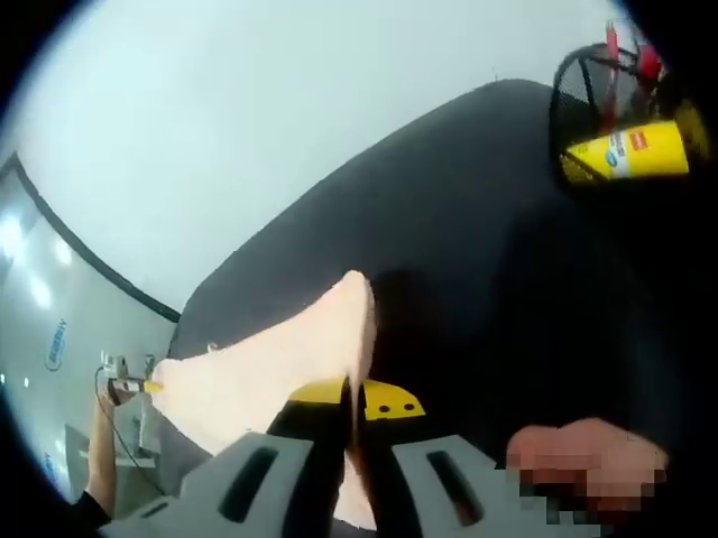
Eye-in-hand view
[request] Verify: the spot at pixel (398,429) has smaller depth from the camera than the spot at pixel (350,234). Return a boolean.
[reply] true
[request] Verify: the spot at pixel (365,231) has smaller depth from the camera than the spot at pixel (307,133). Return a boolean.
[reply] true
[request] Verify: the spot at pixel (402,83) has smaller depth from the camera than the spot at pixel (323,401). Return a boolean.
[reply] false
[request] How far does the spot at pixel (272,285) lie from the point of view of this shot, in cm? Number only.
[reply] 26.0
